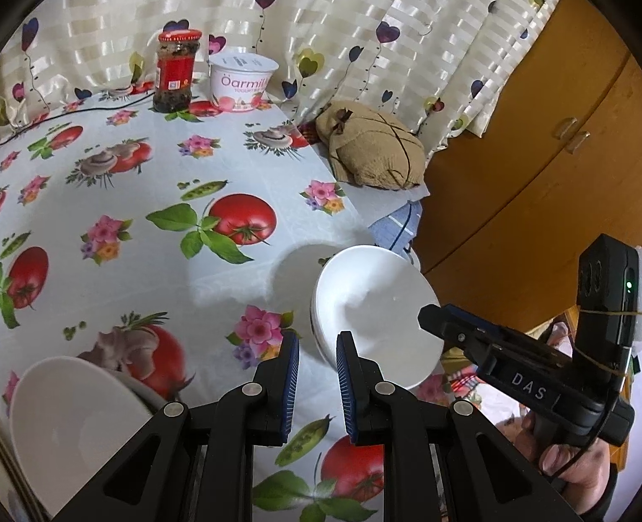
**Question:** is the spot at (245, 453) closer than 0.1 metres to the camera
Write 1 for yes and 0 for no.
**Answer:** 1

**Question:** Is the yogurt tub at pixel (244, 83) at a shallower depth than the red-lidded jar at pixel (174, 72)? Write 1 for yes and 0 for no.
**Answer:** 0

**Question:** What is the distance between the yogurt tub at pixel (244, 83) and the red-lidded jar at pixel (174, 72), measured point to point?
**Answer:** Around 0.108 metres

**Question:** closer one? the spot at (509, 179) / the spot at (157, 84)
**Answer:** The spot at (157, 84)

**Question:** From where this photo was taken, how far away is the spot at (116, 126)?
**Answer:** Around 0.253 metres

**Question:** Length of the straight line joining the spot at (157, 84) and the spot at (509, 179)?
**Answer:** Around 0.906 metres

**Question:** What is the distance between the camera and the spot at (313, 438)?
**Answer:** Around 0.161 metres

**Question:** How far from the camera would you say the spot at (342, 433) is?
**Answer:** Around 0.170 metres

